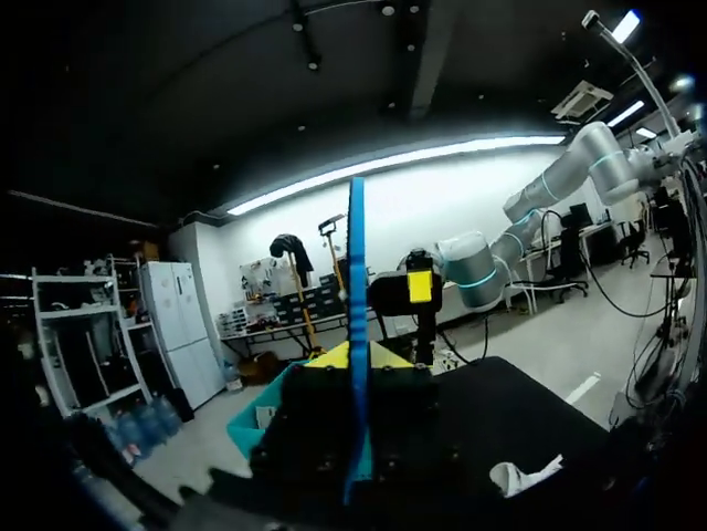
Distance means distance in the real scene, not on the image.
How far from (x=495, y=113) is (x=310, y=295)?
13.621 feet

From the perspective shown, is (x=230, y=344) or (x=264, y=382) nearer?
(x=264, y=382)

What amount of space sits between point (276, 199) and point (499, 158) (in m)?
3.770

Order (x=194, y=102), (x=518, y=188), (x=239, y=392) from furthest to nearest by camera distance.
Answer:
(x=518, y=188)
(x=239, y=392)
(x=194, y=102)

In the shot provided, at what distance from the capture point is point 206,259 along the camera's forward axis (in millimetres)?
3031

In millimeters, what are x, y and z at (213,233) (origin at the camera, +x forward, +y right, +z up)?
(3390, -2467, 441)

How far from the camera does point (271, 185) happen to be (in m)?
3.050

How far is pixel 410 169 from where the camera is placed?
3260 millimetres

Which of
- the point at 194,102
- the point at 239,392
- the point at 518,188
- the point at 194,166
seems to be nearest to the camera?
the point at 194,102

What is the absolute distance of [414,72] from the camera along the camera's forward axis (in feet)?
6.532

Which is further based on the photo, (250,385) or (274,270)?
(274,270)

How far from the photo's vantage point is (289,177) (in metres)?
3.019

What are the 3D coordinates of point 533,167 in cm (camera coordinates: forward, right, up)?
(304.4, 310.6, 164.5)

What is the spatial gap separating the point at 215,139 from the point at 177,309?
238.2 centimetres

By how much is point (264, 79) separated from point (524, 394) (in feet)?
10.320

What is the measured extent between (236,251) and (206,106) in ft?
7.791

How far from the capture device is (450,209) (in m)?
3.156

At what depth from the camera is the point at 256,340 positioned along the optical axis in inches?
129.23

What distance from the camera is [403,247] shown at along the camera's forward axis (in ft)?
10.456

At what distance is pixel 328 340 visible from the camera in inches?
123.96

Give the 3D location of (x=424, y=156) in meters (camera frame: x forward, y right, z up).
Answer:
(3.072, 0.963, 1.509)

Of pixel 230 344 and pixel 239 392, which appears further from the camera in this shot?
pixel 230 344

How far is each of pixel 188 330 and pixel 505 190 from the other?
5.072 metres
